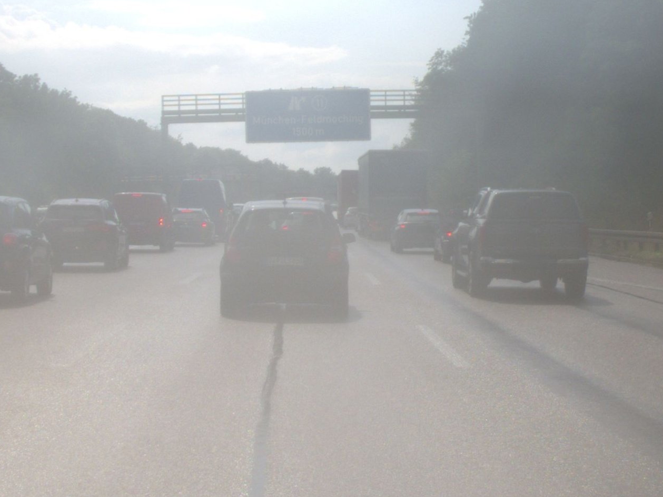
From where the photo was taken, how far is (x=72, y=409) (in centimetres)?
1353

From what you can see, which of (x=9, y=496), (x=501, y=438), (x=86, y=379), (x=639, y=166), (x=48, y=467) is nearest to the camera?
(x=9, y=496)

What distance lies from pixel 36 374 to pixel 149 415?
3162 mm

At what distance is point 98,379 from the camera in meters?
15.3

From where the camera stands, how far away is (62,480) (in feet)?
32.4

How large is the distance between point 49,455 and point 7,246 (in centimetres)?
1616

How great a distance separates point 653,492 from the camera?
966cm

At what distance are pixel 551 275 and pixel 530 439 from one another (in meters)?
17.3

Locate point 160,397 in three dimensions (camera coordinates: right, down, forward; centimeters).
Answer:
(-136, 117, 1431)

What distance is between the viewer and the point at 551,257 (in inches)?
1125

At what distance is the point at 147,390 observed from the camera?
47.9 ft

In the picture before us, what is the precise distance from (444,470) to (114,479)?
1.94 metres

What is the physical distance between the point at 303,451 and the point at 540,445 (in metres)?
1.54

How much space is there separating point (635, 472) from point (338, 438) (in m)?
2.10

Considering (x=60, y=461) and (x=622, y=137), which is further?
(x=622, y=137)

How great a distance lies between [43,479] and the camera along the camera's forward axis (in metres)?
9.81

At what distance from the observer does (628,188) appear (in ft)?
246

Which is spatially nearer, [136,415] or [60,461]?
[60,461]

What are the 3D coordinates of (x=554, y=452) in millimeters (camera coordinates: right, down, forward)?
(1383, 1258, 11229)

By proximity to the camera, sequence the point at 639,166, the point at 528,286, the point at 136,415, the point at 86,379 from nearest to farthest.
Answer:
1. the point at 136,415
2. the point at 86,379
3. the point at 528,286
4. the point at 639,166

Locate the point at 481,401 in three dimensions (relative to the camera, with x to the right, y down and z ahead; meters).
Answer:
(1.15, 1.17, 13.91)

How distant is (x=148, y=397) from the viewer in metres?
14.1

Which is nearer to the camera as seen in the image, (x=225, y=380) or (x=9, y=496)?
(x=9, y=496)
